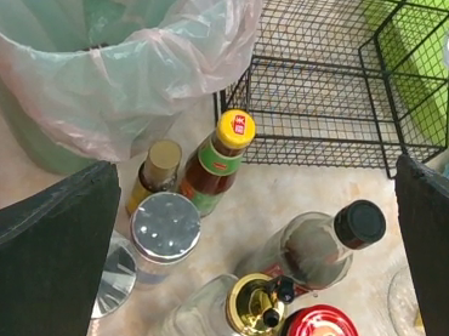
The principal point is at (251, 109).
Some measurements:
What is the position of the silver-lidded jar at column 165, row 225 relative to the gripper's fingertip point, as x, y, z in inches with camera axes x right, y up, z backward? (-2.8, -3.0, -9.4)
Please report the offset of the small bottle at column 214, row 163 from the fingertips as a signed x, y, z triple in inches along the camera axes x right, y up, z backward. (-1.4, -1.2, -11.3)
